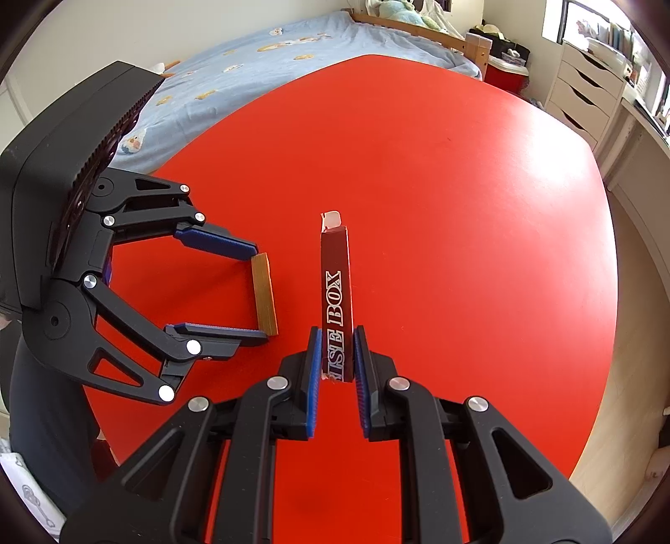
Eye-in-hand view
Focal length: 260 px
I need to know if the blue sheet seen at column 251, row 62 is closer than 200 cm to the camera. True or false?

True.

What's the 3D distance pixel column 241, row 232 to the blue sheet seen at column 251, row 62, in cm? Number only.

92.1

pixel column 351, row 358 vs pixel column 435, row 98, which is further away

pixel column 435, row 98

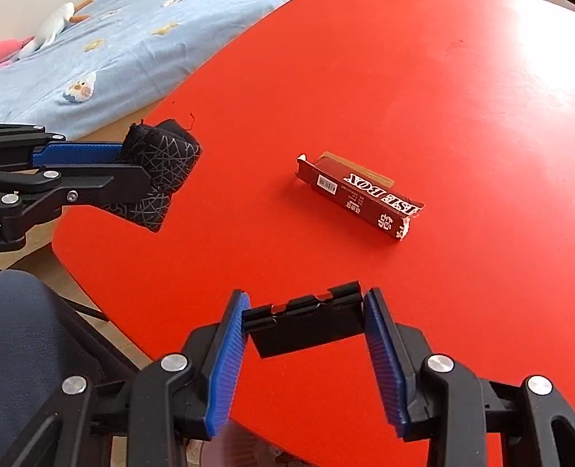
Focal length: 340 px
I need to know if the small black plastic clip seen at column 304, row 319 is closer than 8 cm to the camera. True or false?

False.

What's the 3D distance pixel column 477, row 28 to the small black plastic clip seen at column 304, row 319, in cm? Number only.

44.8

pixel column 477, row 28 vs pixel column 259, row 430, which is further away

pixel column 477, row 28

